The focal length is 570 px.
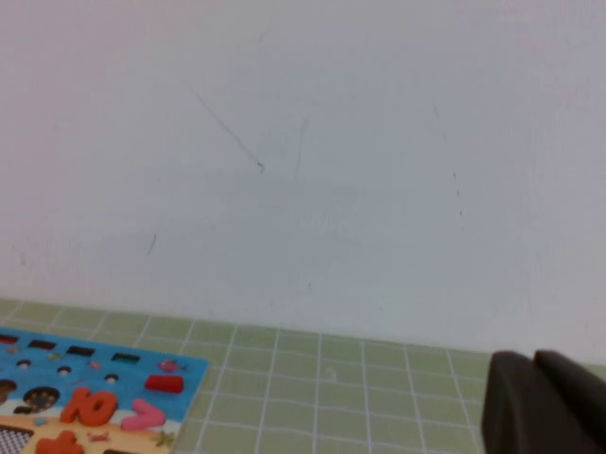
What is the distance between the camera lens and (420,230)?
59.1 cm

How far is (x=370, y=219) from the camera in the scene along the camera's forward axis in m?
0.588

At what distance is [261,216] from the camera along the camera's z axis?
0.592 metres

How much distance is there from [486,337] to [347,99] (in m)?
0.307

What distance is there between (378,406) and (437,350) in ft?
0.434

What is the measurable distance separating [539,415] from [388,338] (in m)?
0.570

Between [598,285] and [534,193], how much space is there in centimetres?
13.0

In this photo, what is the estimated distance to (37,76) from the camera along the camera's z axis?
54.8 centimetres

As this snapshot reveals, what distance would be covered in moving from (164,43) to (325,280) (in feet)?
0.944

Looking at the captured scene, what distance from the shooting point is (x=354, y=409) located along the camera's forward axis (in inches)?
21.15

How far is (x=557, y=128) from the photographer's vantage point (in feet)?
1.785

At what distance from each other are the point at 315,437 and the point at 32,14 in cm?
45.8

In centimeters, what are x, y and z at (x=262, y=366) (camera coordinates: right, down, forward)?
(-3.3, 13.4, 57.6)

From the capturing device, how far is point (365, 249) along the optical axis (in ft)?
1.975

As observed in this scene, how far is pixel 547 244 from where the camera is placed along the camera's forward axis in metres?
0.591

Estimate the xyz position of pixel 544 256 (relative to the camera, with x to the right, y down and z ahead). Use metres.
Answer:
(0.258, 0.024, 0.597)

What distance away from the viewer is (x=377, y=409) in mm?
541

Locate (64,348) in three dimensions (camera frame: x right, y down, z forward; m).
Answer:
(-0.222, 0.111, 0.556)
